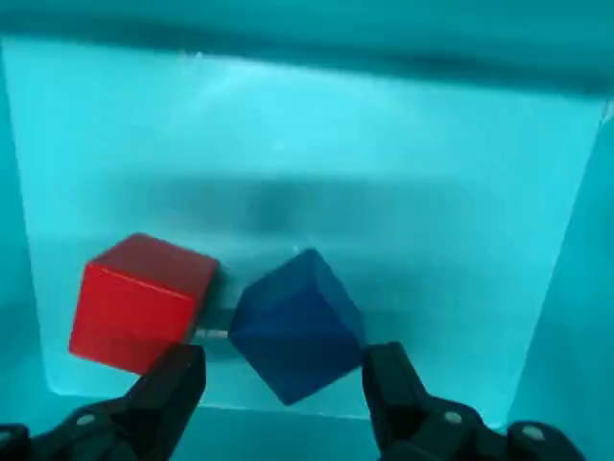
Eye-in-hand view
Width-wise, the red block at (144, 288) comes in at 5.0 centimeters.
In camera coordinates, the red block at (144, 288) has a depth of 16.0 centimeters.
